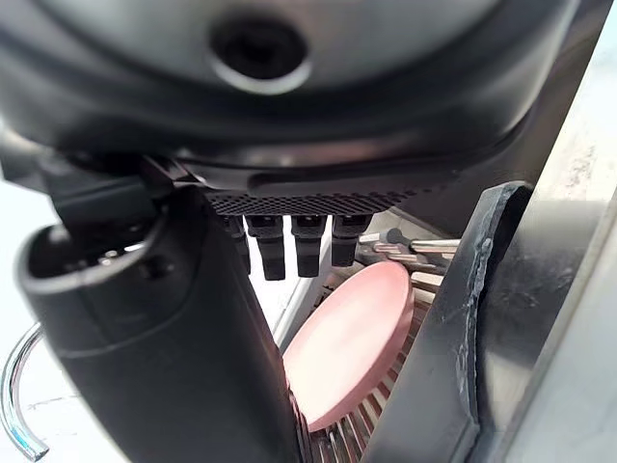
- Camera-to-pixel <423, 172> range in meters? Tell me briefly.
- Roughly 0.064 metres.
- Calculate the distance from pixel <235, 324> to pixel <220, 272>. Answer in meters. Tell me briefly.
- 0.013 metres
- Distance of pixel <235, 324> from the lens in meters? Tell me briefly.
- 0.066 metres, roughly.
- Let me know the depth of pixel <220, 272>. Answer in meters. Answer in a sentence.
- I'd estimate 0.064 metres.
